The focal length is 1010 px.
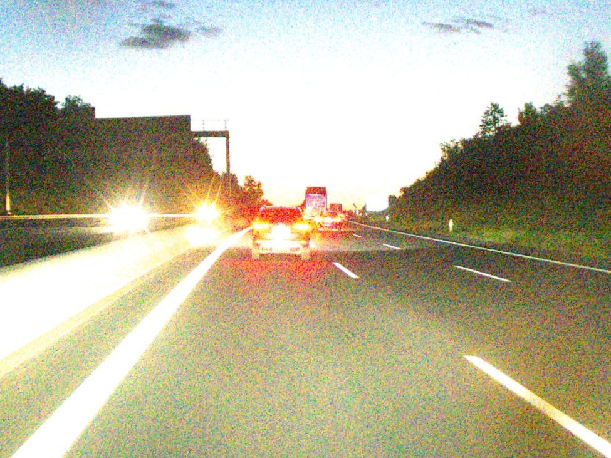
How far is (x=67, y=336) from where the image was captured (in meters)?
12.0

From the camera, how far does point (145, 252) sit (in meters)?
24.0

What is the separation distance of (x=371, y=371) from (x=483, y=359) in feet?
5.28

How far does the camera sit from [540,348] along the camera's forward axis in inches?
470

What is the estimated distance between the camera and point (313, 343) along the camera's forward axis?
11.9 meters

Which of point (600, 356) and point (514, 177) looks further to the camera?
point (514, 177)

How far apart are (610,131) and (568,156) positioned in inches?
151

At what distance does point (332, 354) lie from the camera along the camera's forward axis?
11.0m

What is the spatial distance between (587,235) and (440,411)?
38979mm

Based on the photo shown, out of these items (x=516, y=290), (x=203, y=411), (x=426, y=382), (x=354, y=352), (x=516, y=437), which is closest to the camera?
(x=516, y=437)

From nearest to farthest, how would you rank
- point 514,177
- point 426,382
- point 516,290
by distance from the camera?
point 426,382 < point 516,290 < point 514,177

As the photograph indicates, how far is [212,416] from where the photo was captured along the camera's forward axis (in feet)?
25.2

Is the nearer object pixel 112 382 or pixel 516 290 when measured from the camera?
pixel 112 382

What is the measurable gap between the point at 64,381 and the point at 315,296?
970 centimetres

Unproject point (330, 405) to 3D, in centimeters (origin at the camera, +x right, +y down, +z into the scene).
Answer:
(20, 135, 817)

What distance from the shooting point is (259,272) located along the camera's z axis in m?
25.4

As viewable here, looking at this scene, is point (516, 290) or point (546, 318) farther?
point (516, 290)

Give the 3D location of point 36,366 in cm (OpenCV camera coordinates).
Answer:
(-260, 127, 973)

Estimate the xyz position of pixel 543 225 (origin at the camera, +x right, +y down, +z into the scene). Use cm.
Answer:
(1287, -20, 5519)

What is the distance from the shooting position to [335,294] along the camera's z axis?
18914 millimetres

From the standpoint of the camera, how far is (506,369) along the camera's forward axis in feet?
33.8

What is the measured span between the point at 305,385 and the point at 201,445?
2460mm

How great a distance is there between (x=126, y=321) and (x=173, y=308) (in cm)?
200
